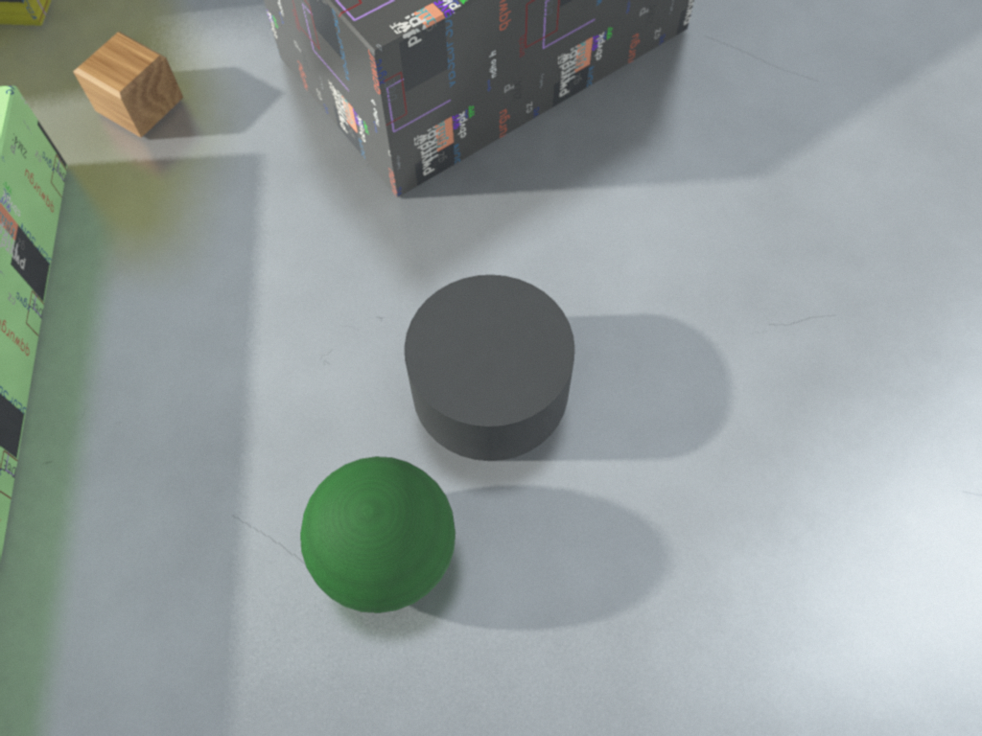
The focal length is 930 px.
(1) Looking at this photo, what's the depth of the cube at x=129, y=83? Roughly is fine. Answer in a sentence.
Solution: The cube at x=129, y=83 sits 31 centimeters from the camera.
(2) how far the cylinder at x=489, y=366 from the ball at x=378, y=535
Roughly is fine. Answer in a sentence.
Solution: distance from the cylinder at x=489, y=366 to the ball at x=378, y=535 is roughly 6 centimeters
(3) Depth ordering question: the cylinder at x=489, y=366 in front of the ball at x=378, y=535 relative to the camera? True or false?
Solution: false
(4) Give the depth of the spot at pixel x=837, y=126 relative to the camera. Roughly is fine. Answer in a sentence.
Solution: The camera depth at the spot at pixel x=837, y=126 is 32 centimeters.
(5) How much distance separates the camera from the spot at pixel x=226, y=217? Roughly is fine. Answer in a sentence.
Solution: From the lens, the spot at pixel x=226, y=217 is about 31 centimeters away.
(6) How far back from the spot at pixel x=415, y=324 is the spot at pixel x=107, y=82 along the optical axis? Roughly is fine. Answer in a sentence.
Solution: Depth-wise, the spot at pixel x=107, y=82 exceeds the spot at pixel x=415, y=324 by 5 centimeters.
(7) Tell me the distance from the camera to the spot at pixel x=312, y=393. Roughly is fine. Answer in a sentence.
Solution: The spot at pixel x=312, y=393 is at a depth of 28 centimeters.
